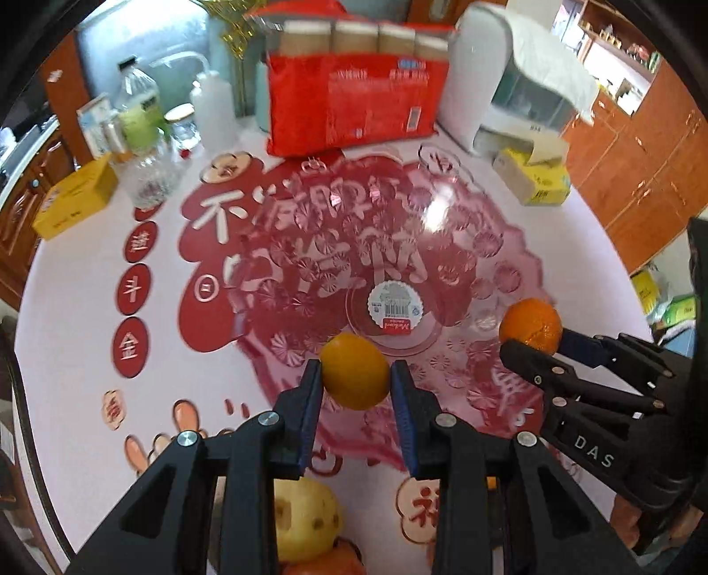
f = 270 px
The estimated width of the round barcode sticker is 5.4 cm.
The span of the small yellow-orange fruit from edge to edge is 3.6 cm.
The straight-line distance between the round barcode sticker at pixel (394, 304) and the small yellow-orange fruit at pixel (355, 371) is 15.2 cm.
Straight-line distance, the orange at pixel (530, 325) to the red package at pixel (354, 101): 32.8 cm.
